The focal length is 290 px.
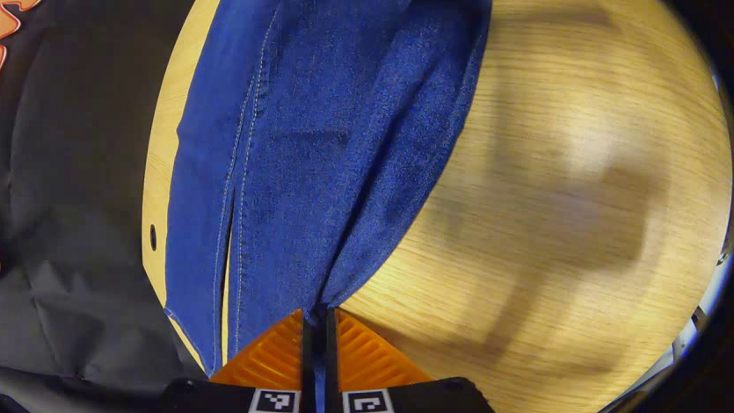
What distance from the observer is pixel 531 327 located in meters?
0.092

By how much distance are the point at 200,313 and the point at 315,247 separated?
0.856 feet

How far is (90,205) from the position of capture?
42.6 cm

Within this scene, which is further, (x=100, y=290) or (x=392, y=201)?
(x=100, y=290)

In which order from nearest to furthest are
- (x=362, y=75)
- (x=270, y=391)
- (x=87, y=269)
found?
(x=270, y=391), (x=362, y=75), (x=87, y=269)

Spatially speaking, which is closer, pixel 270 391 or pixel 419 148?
pixel 270 391

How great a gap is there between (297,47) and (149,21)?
2.165 feet

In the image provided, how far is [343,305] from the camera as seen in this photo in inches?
5.88

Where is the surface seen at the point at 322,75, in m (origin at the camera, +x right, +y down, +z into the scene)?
(-0.025, -0.092, 0.155)

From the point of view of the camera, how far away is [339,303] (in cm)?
14.9

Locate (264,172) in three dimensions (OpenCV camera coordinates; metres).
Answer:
(-0.073, -0.027, 0.189)

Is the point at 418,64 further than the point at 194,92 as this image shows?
No

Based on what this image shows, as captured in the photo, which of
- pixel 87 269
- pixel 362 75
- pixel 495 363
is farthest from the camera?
pixel 87 269

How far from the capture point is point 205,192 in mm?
265

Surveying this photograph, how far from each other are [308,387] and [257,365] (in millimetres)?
23

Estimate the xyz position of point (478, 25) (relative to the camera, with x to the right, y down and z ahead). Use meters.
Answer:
(0.056, -0.091, 0.096)

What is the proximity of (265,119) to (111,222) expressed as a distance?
0.647m

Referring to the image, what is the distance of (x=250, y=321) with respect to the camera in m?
0.207

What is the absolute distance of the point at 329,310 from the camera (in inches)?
5.57

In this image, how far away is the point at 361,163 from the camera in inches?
5.21

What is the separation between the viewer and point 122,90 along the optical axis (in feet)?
1.364

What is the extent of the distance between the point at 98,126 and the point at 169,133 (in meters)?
0.253

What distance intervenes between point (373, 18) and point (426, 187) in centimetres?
11.4
